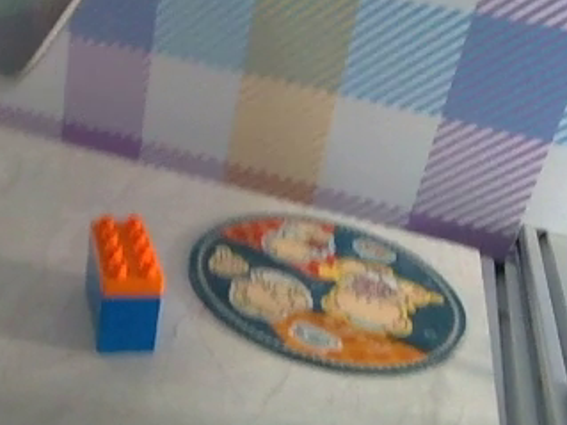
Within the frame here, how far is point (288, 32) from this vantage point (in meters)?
0.612

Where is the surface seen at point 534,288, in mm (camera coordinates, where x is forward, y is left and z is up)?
(542, -179, -56)

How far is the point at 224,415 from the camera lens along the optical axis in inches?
13.72

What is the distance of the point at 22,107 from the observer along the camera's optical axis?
2.273 feet

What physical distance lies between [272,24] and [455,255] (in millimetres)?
245

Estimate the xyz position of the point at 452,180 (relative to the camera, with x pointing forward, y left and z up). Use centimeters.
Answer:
(63.4, -14.2, 2.7)

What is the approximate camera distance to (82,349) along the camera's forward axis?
1.201ft

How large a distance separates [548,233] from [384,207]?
0.441 feet

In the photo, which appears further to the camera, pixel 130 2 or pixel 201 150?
pixel 201 150

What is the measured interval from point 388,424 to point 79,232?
24.0 centimetres

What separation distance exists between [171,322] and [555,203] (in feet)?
1.211

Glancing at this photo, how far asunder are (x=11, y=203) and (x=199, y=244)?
0.470 ft

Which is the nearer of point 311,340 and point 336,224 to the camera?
point 311,340

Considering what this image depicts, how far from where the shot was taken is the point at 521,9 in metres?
0.572

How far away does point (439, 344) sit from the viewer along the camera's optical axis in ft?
1.450

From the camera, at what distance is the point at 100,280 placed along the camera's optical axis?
0.356m

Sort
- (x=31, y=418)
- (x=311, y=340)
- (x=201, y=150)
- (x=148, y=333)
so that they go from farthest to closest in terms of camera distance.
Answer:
(x=201, y=150) → (x=311, y=340) → (x=148, y=333) → (x=31, y=418)

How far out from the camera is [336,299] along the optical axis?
1.515ft

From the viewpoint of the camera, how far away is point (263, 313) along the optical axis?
429mm

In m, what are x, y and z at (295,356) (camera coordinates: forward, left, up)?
(0.401, -0.006, -0.081)

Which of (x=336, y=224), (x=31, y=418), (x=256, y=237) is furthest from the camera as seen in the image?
(x=336, y=224)

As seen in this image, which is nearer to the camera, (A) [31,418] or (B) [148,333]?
(A) [31,418]

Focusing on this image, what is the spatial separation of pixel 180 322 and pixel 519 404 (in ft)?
0.641
